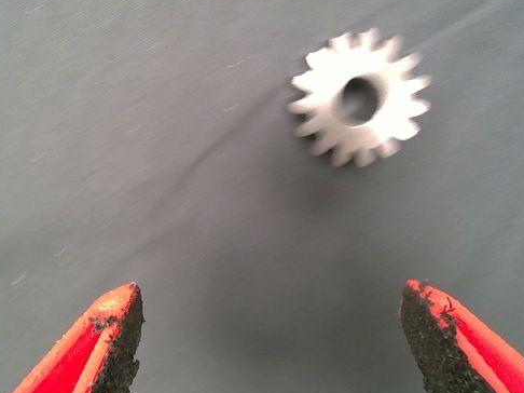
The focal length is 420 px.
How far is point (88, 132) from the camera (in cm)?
15.4
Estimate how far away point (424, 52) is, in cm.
14.8
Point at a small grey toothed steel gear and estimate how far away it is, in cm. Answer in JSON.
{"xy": [352, 56], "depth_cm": 12.7}
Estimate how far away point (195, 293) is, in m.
0.170
